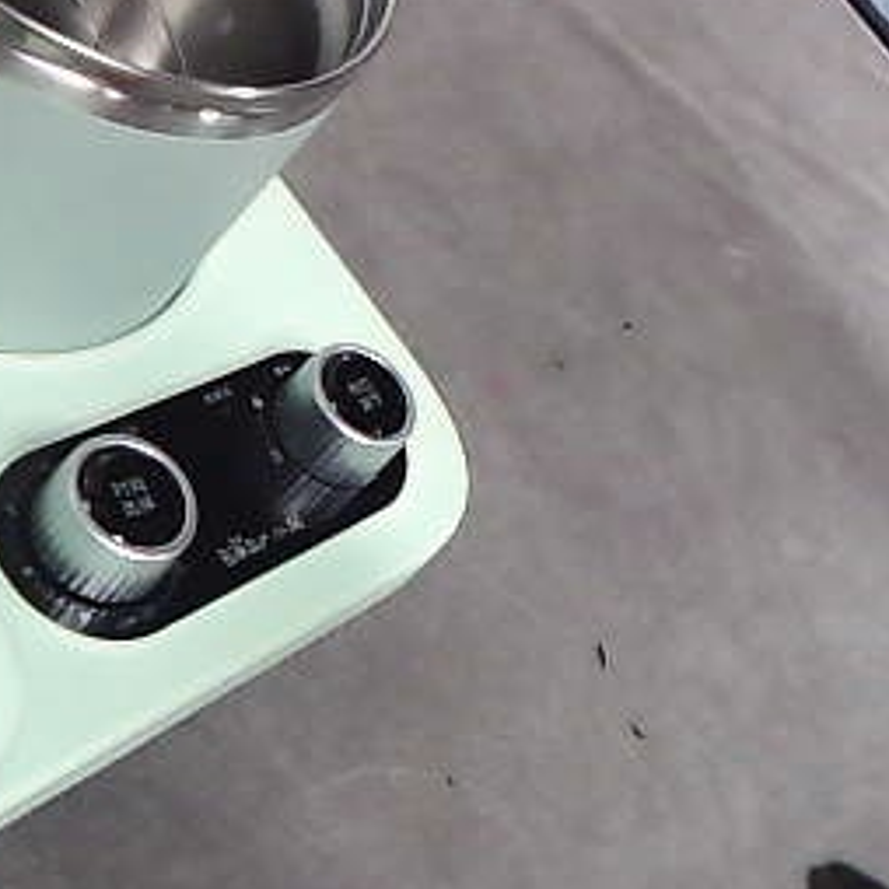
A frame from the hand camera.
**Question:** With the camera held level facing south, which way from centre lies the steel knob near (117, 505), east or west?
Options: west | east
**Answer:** east

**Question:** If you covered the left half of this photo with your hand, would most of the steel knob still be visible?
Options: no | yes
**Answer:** no

